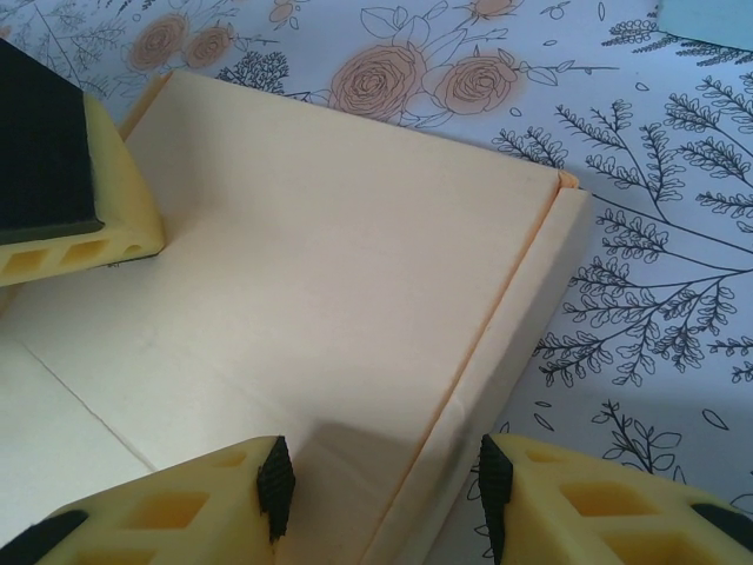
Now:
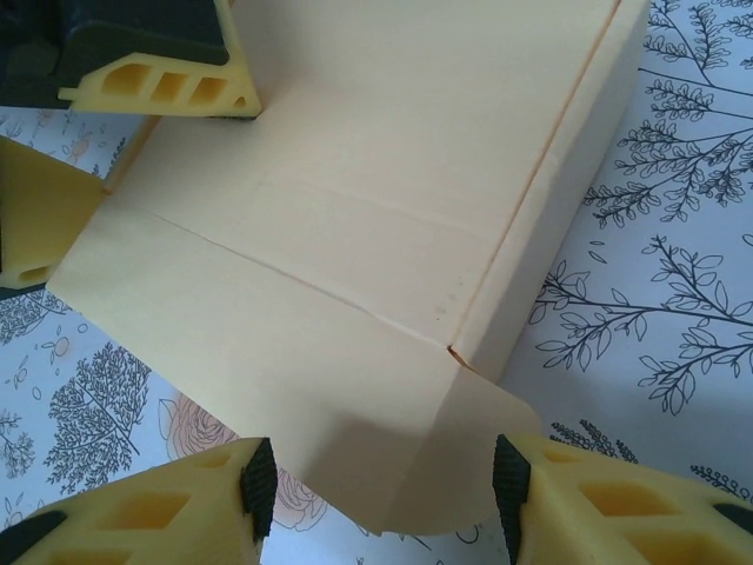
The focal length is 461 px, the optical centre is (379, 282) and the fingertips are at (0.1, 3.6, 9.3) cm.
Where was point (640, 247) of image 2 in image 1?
[590, 414]
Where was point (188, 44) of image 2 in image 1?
[39, 229]
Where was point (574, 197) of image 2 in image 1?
[518, 365]
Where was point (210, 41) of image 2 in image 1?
[71, 219]
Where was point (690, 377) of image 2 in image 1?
out of view
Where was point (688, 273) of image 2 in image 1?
[644, 453]
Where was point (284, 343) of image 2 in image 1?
out of view
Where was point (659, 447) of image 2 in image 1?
out of view
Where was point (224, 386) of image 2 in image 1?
out of view
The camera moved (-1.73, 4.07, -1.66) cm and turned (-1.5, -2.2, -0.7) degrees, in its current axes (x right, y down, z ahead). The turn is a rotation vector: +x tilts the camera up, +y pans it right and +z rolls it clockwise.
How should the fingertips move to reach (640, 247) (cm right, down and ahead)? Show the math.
Match in image 1: (590, 414)
Lens distortion: small
With the camera's turn undone = (590, 414) rotated by (1.5, 2.2, 0.7) degrees = (609, 406)
Shift in y = 406 - 247 = 159 px
Pixels from centre = 406 - 282 = 124 px
Depth = (focal length * move down - pixels from centre * move ahead) / shift = (461 * 4.07 - 124 * (-1.66)) / 159 = (1876.27 - (-205.84)) / 159 = 2082.11 / 159 = 13.1 cm
Right of the camera = (x - centre x) * depth / focal length = (640 - 379) * 13.1 / 461 = 7.4 cm
Down from the camera = (y - centre y) * depth / focal length = (247 - 282) * 13.1 / 461 = -1.0 cm
From the fingertips = (right, down, depth) - fingertips = (7.4, -1.0, 13.1) - (0.1, 3.6, 9.3) = (7.3, -4.6, 3.8) cm
If I closed now, would that point be between the fingertips? no
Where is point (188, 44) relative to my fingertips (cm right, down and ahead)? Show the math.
Match in image 1: (39, 229)
Lens distortion: small
With the camera's turn undone = (39, 229) rotated by (1.5, 2.2, 0.7) degrees = (65, 214)
Shift in y = 214 - 44 = 170 px
Pixels from centre = 214 - 282 = -68 px
Depth = (focal length * move down - pixels from centre * move ahead) / shift = (461 * 4.07 - (-68) * (-1.66)) / 170 = (1876.27 - 112.88) / 170 = 1763.39 / 170 = 10.4 cm
Right of the camera = (x - centre x) * depth / focal length = (188 - 379) * 10.4 / 461 = -4.3 cm
Down from the camera = (y - centre y) * depth / focal length = (44 - 282) * 10.4 / 461 = -5.4 cm
From the fingertips = (right, down, depth) - fingertips = (-4.3, -5.4, 10.4) - (0.1, 3.6, 9.3) = (-4.4, -9.0, 1.1) cm
If I closed now, would that point be between the fingertips? no
